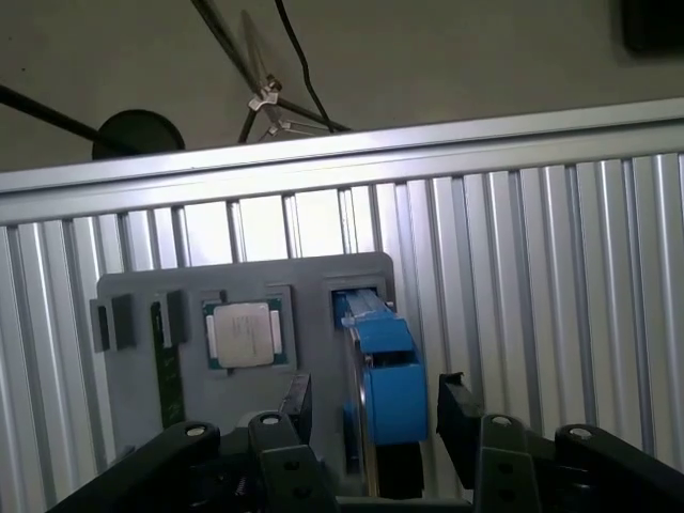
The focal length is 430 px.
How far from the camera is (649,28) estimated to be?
1041 millimetres

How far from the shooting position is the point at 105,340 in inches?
10.66

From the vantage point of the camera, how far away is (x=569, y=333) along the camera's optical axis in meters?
0.298

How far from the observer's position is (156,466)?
9.0 centimetres

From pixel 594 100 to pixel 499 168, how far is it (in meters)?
1.021

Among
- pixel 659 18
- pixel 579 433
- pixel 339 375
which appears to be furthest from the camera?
pixel 659 18

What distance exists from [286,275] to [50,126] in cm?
117.5

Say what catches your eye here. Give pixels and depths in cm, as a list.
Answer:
- disk (387, 369): 14.1 cm
- chip (243, 332): 27.5 cm

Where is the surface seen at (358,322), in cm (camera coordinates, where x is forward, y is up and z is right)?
(16.9, -2.4, 0.7)

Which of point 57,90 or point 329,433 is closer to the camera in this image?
point 329,433

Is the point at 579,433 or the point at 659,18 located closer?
the point at 579,433

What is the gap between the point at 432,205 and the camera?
0.297 m

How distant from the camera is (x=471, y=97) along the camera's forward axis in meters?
1.084

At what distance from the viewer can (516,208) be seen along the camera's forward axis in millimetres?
299

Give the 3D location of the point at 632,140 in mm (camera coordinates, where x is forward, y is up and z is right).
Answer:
(297, 86, 206)

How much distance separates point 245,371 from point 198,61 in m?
1.052

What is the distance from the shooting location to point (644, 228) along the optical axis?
0.297 m

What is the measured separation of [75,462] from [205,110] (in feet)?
3.210
